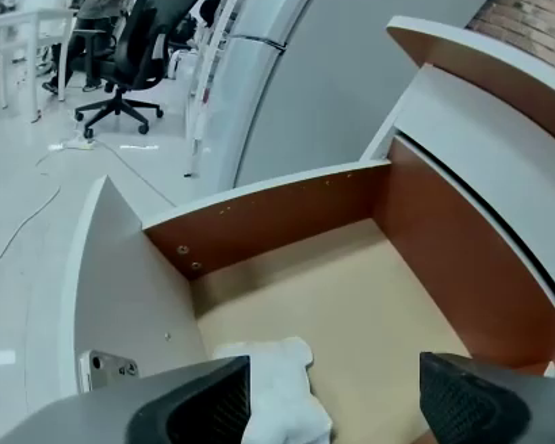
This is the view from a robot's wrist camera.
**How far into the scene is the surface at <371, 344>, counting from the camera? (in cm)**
17.5 cm

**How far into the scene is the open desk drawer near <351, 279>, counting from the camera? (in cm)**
23.0 cm

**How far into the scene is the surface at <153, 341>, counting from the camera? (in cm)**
13.5 cm

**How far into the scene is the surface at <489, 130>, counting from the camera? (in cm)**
10.4 cm

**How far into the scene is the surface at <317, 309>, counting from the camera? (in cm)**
21.5 cm

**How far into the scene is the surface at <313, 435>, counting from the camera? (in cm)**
11.6 cm

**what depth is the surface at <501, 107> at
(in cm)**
9.2 cm

